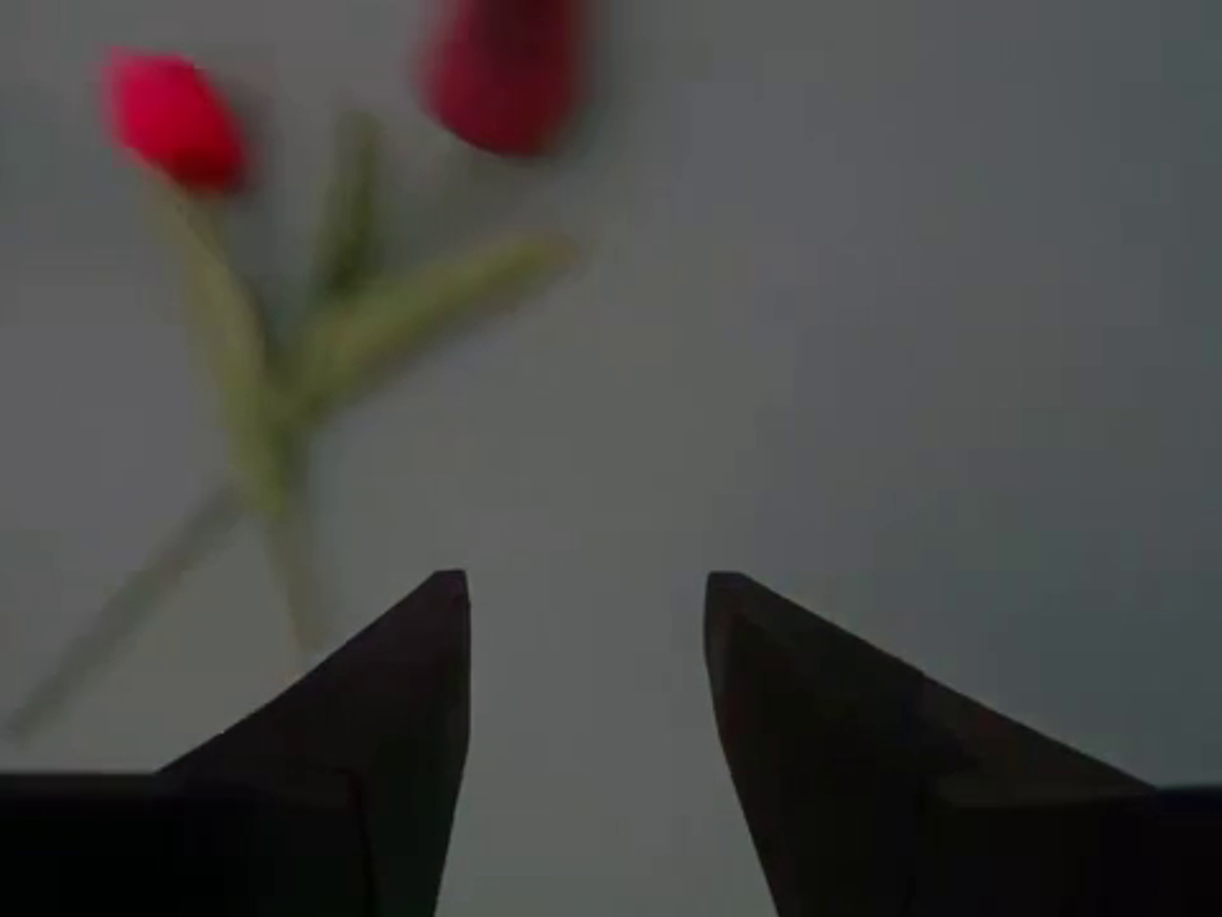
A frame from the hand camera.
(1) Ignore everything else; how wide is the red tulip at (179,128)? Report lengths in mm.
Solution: 34 mm
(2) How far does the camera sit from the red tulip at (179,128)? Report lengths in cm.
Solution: 23.4 cm
